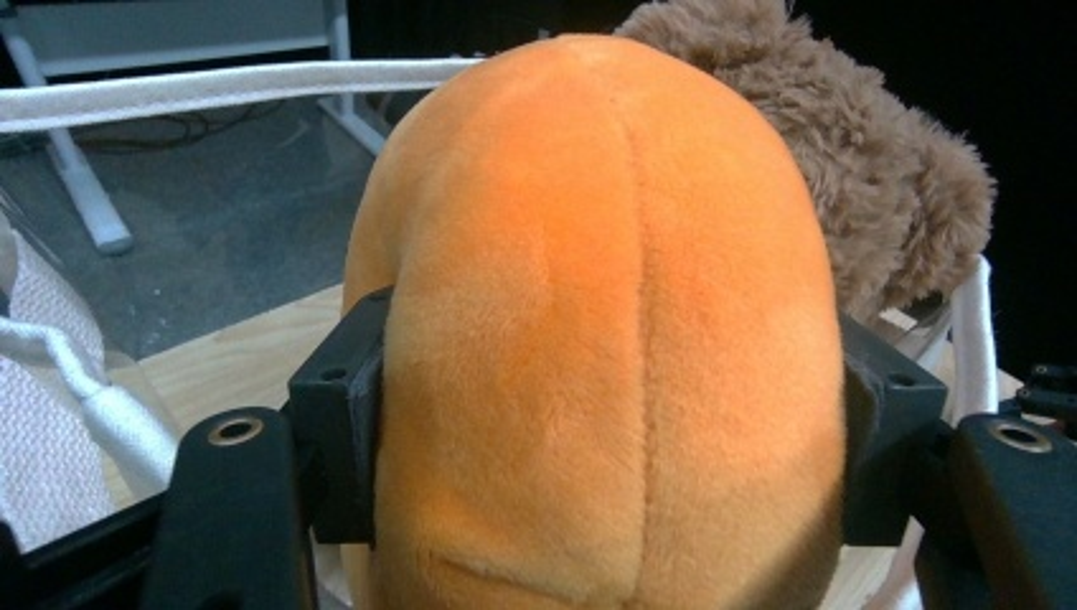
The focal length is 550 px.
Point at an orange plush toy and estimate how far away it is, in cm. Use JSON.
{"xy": [598, 334], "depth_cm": 6.4}
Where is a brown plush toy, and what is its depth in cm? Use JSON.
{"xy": [867, 141], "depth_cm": 16.3}
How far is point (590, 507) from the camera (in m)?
0.063
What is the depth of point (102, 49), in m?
1.323
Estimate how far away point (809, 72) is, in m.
0.171
